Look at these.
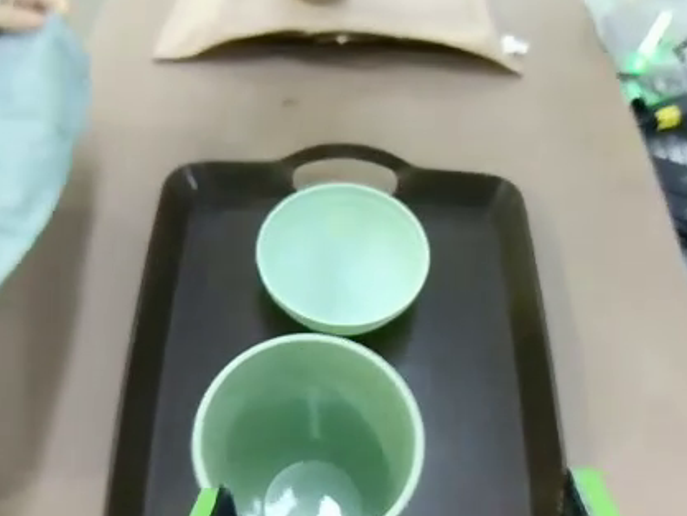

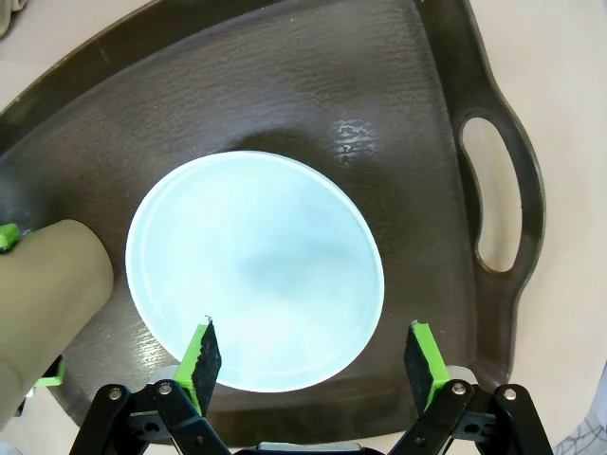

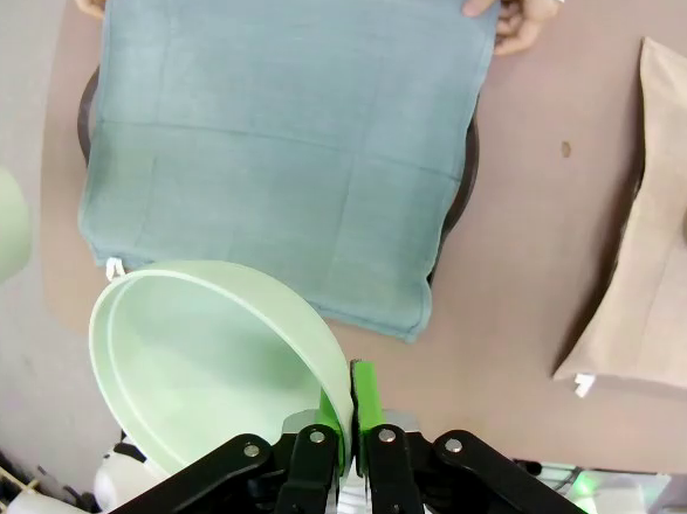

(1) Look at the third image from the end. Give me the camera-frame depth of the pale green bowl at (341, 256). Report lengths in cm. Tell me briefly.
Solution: Roughly 43.1 centimeters from the viewpoint.
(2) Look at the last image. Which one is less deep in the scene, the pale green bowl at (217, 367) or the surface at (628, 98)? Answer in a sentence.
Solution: The pale green bowl at (217, 367) is nearer the lens.
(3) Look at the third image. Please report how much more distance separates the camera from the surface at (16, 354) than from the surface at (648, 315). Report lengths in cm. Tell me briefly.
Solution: Around 141.8 centimeters, I think.
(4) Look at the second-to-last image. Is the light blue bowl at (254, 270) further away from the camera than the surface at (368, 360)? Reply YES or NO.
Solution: NO
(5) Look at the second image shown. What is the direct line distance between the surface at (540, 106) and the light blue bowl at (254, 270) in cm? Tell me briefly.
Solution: Best guess: 18.5 centimeters.
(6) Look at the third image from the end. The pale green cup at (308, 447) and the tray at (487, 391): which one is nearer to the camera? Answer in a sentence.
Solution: The pale green cup is closest.
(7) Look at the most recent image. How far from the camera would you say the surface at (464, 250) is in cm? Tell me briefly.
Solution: Roughly 40.4 centimeters.
